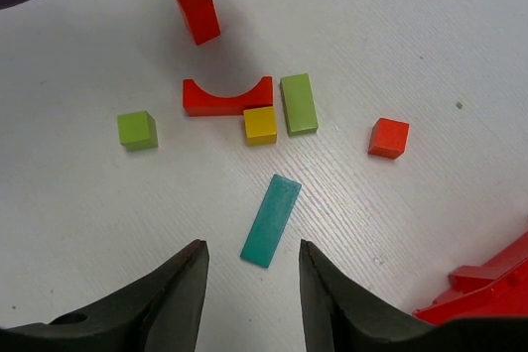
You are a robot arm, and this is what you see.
L/R offset to the big red plastic bin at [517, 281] from the tips in m? Return JSON. Count right as positive.
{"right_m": 0.167}
how much do we shift the wrist sideways to center the fingers on the orange-red wooden cube at [388, 137]
Report lengths in m. Return JSON. Count right as positive.
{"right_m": 0.103}
Along the tool's pointing axis, how far past the tip is the teal wooden bar at [270, 219] in m? Return JSON.
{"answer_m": 0.116}
If the gripper were to line up with the lime-green wooden bar at [300, 104], would it shift left or right? Return JSON.
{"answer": "right"}
Gripper needs to go left or right to reach the lime-green wooden cube at [137, 130]? Return JSON.
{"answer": "left"}
Given the gripper's current pointing direction, how far ahead of the fingertips is the red wooden arch in m? Return JSON.
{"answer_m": 0.189}
Would the yellow wooden cube at [260, 125] remain out ahead of the end effector after it moves 0.4 meters forward? Return JSON.
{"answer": false}
